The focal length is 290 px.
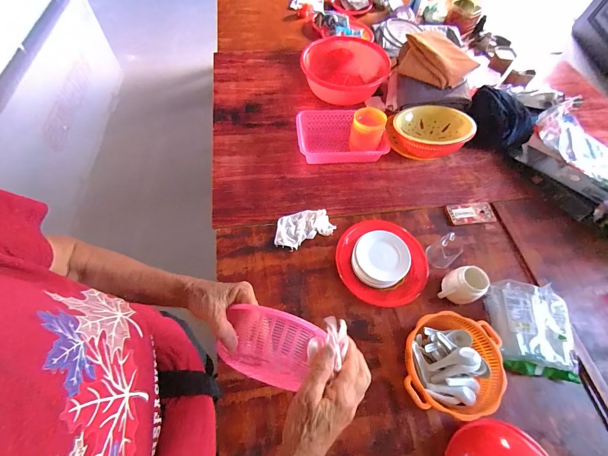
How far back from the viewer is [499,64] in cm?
137.6

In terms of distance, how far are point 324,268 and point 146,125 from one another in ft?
6.14

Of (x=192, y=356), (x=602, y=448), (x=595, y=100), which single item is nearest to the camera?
(x=192, y=356)

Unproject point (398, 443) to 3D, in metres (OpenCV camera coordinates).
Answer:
(0.199, 0.453, 0.606)

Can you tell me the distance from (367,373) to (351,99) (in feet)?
3.67

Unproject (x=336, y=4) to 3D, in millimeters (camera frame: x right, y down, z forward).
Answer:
(185, -1263, 1630)

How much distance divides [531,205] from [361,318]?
711mm

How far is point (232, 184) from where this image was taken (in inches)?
37.70

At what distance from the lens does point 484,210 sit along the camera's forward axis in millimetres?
948

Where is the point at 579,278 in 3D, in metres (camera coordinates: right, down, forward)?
(0.817, 0.150, 0.856)

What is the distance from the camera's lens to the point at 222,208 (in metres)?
0.91

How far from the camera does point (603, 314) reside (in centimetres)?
81.1

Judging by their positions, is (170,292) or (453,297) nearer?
(170,292)

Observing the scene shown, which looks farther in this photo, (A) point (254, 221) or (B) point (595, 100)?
(B) point (595, 100)

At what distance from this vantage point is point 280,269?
32.08 inches

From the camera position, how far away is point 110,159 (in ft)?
6.72

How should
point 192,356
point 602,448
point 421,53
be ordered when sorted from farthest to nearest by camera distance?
1. point 421,53
2. point 602,448
3. point 192,356

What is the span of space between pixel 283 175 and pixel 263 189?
89 mm

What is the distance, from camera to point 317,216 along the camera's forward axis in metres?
0.88

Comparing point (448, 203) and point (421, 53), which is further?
point (421, 53)

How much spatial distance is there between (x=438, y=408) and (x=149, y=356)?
1.929 ft

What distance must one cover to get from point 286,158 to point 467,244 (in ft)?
2.13

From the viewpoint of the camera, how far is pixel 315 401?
284 mm
